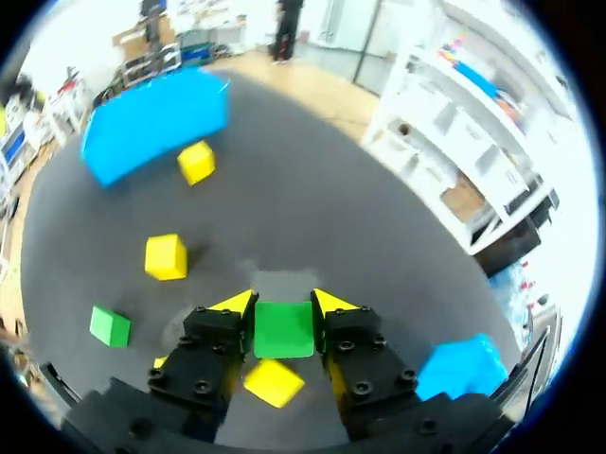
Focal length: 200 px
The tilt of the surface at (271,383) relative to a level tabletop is 2°.
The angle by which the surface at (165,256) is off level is 4°.
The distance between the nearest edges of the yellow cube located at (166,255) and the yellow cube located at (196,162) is 83 millimeters.
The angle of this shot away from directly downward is 31°.
